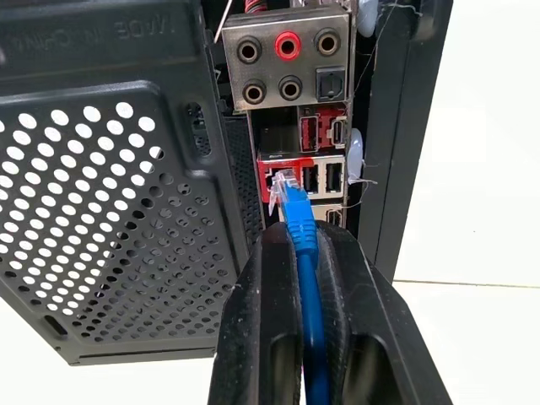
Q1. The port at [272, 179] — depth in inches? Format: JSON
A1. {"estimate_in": 5.0}

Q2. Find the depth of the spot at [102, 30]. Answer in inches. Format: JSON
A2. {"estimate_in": 3.6}

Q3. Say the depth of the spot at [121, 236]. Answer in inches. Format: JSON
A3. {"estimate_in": 5.5}

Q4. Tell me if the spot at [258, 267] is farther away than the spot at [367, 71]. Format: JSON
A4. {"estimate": false}

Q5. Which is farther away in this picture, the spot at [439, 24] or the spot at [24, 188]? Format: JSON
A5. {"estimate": "spot at [24, 188]"}

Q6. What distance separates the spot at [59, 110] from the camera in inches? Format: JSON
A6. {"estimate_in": 4.1}

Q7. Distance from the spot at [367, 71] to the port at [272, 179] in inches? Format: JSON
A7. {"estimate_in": 1.9}

